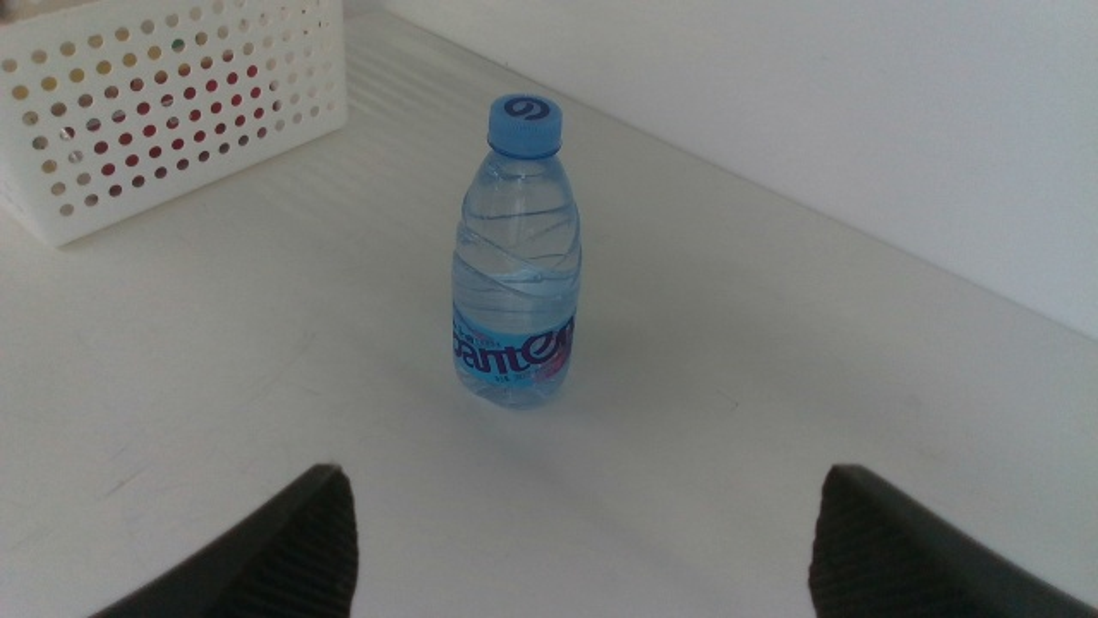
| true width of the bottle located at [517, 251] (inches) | 2.3 |
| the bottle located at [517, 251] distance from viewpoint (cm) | 34.5 |
